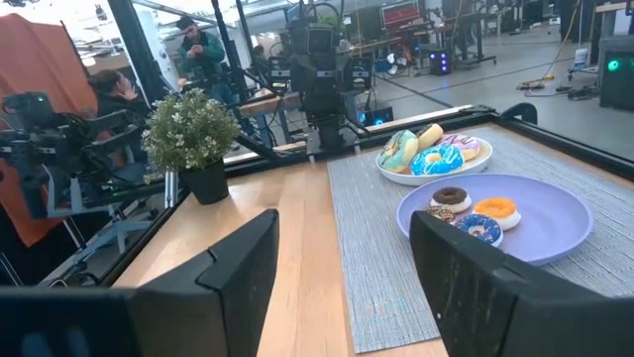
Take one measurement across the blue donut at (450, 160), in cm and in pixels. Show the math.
Physical size ≈ 7.8 cm
Opposite edges: (410, 164), (461, 156)
Size in the image = √((461 − 410)² + (164 − 156)²) = 52 px
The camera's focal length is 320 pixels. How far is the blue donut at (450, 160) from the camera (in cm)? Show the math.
Distance = focal length × physical size ÷ size in the image = 320 × 7.8 ÷ 52 = 48.0 cm
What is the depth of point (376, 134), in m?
0.791
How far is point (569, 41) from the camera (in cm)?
414.9
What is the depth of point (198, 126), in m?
0.590
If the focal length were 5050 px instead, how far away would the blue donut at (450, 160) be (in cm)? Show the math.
Distance = focal length × physical size ÷ size in the image = 5050 × 7.8 ÷ 52 = 757.5 cm
